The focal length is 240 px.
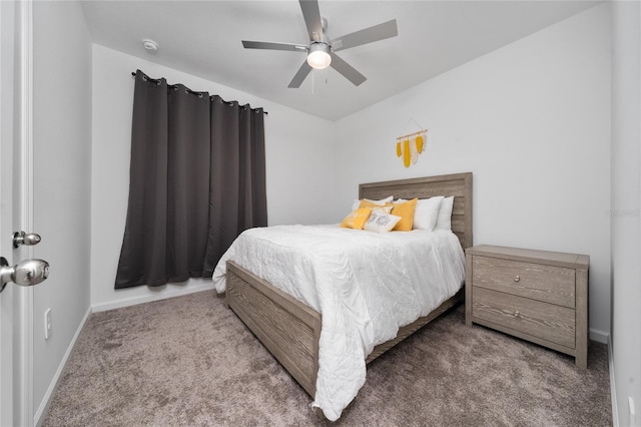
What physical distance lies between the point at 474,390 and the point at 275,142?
3.24m

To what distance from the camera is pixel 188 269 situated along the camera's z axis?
2607 mm

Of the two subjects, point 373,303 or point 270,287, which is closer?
point 373,303

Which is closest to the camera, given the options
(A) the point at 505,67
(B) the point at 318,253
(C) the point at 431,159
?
(B) the point at 318,253

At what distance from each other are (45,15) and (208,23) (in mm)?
1061

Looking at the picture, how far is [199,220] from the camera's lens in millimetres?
2654

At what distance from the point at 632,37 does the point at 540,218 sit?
1626 mm

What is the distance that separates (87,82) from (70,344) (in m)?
2.05

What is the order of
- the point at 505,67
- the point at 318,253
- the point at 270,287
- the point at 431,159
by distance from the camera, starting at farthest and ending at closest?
the point at 431,159 → the point at 505,67 → the point at 270,287 → the point at 318,253

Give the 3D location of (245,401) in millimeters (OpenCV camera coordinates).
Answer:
(-381, 959, 1211)

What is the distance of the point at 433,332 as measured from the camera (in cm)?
185

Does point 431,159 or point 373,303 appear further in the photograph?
point 431,159

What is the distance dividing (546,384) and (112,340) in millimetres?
2792

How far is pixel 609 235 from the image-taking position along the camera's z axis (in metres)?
1.70

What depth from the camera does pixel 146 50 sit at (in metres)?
2.27

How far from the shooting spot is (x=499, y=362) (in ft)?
4.91

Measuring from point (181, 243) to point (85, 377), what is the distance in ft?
4.33

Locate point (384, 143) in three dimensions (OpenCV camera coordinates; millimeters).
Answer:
(877, -960, 3271)

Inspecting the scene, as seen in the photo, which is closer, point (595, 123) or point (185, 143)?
point (595, 123)

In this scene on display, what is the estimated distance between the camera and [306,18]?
151cm

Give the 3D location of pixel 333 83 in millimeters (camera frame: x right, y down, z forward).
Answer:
(150, -1549, 2834)

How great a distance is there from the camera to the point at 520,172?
210 cm

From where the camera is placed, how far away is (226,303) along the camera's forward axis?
2.29 metres
